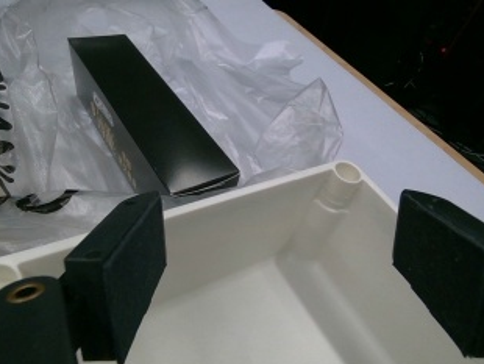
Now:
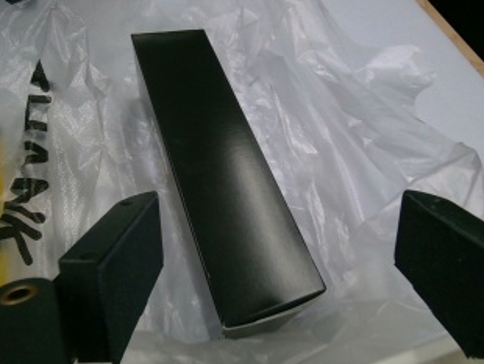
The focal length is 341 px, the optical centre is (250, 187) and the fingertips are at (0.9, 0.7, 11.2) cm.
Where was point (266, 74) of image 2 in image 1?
[180, 70]
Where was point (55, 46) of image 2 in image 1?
[6, 44]
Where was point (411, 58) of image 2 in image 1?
[284, 48]
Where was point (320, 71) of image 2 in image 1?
[221, 63]
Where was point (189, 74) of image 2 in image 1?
[120, 60]
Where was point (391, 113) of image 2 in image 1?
[274, 82]
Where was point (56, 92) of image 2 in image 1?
[10, 81]
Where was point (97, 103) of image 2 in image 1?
[48, 83]
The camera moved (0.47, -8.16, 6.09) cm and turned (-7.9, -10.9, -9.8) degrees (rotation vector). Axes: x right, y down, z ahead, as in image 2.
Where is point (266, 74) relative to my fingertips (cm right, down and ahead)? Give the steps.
In image 1: (180, 70)
Lens distortion: small
Without the rotation = (180, 70) rotated by (7.9, 10.9, 9.8) degrees = (269, 12)
Disparity in y = 12 - 74 = -62 px
Pixels from centre = 12 - 187 = -175 px
Depth = (focal length * move down - pixels from centre * move ahead) / disparity = (341 * (-8.16) - (-175) * 6.09) / (-62) = (-2782.56 - (-1065.75)) / (-62) = -1716.81 / (-62) = 27.7 cm
Right of the camera = (x - centre x) * depth / focal length = (266 - 250) * 27.7 / 341 = 1.3 cm
Down from the camera = (y - centre y) * depth / focal length = (74 - 187) * 27.7 / 341 = -9.2 cm
From the fingertips = (right, down, depth) - fingertips = (1.3, -9.2, 27.7) - (0.9, 0.7, 11.2) = (0.4, -9.9, 16.5) cm
If I closed now, would that point be between the fingertips? no
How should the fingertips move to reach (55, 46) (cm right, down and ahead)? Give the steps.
In image 1: (6, 44)
Lens distortion: small
Without the rotation = (6, 44) rotated by (7.9, 10.9, 9.8) degrees = (109, -30)
Disparity in y = -30 - 46 = -76 px
Pixels from centre = -30 - 187 = -217 px
Depth = (focal length * move down - pixels from centre * move ahead) / disparity = (341 * (-8.16) - (-217) * 6.09) / (-76) = (-2782.56 - (-1321.53)) / (-76) = -1461.03 / (-76) = 19.2 cm
Right of the camera = (x - centre x) * depth / focal length = (55 - 250) * 19.2 / 341 = -11.0 cm
Down from the camera = (y - centre y) * depth / focal length = (46 - 187) * 19.2 / 341 = -7.9 cm
From the fingertips = (right, down, depth) - fingertips = (-11.0, -7.9, 19.2) - (0.9, 0.7, 11.2) = (-11.9, -8.6, 8.0) cm
If I closed now, would that point be between the fingertips? no
